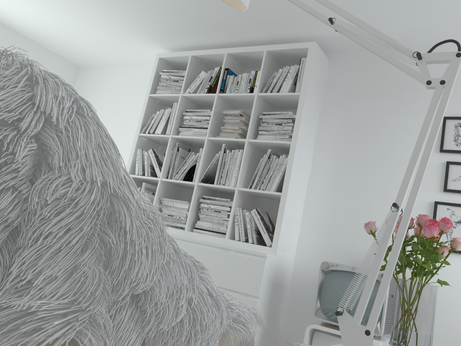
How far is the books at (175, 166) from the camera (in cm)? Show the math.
Opposite edges: (177, 150), (171, 179)
Real size: about 25.2 cm
Apparent size = sqrt((177 - 171)^2 + (179 - 150)^2) = 30 px
Focal length: about 460 px
Distance = focal length * real size / apparent size = 460 * 25.2 / 30 = 386.4 cm
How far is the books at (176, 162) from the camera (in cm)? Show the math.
Opposite edges: (187, 145), (165, 177)
Real size: about 32.9 cm
Apparent size = sqrt((187 - 165)^2 + (177 - 145)^2) = 39 px
Distance = focal length * real size / apparent size = 460 * 32.9 / 39 = 388.1 cm
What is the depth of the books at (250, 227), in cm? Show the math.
Opposite edges: (248, 211), (251, 243)
Real size: about 23.5 cm
Apparent size = sqrt((251 - 248)^2 + (243 - 211)^2) = 32 px
Distance = focal length * real size / apparent size = 460 * 23.5 / 32 = 337.8 cm
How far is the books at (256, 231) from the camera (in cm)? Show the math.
Opposite edges: (248, 212), (263, 245)
Real size: about 26.2 cm
Apparent size = sqrt((263 - 248)^2 + (245 - 212)^2) = 36 px
Distance = focal length * real size / apparent size = 460 * 26.2 / 36 = 334.8 cm
